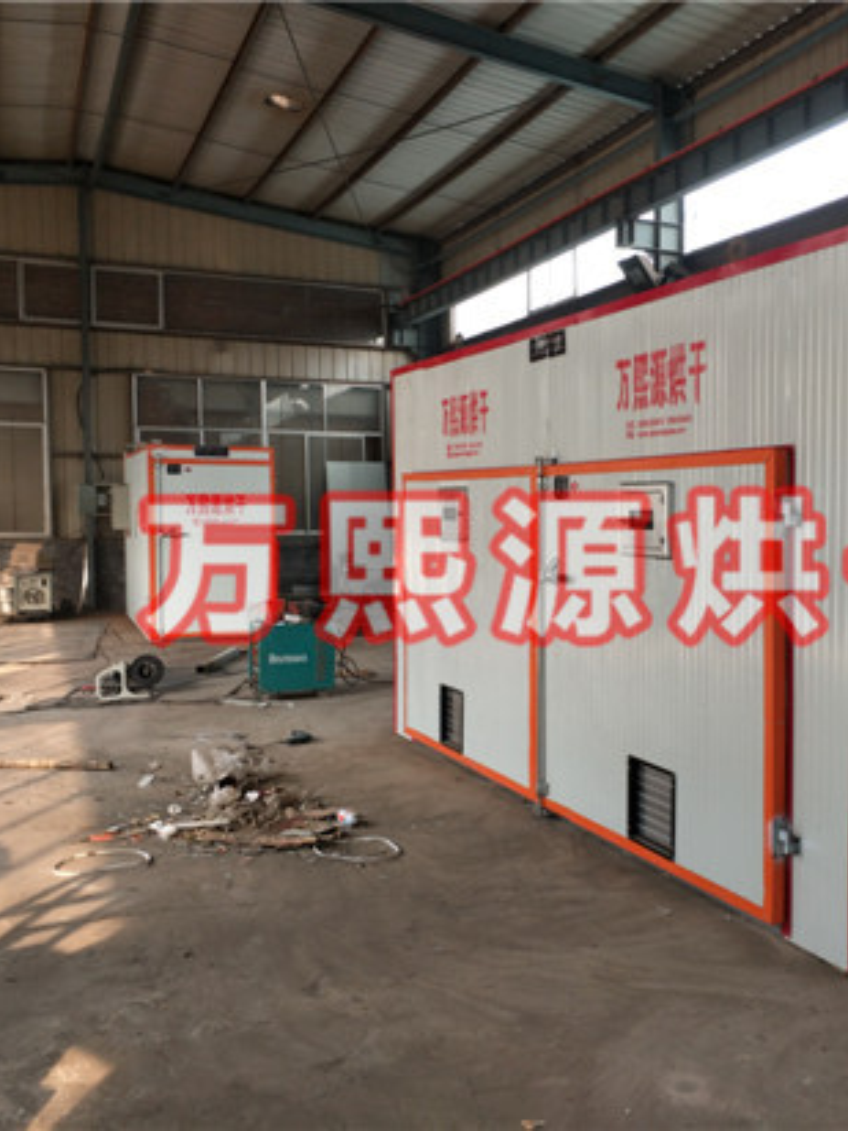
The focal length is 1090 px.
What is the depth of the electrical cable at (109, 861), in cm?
460.1
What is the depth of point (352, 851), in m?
4.72
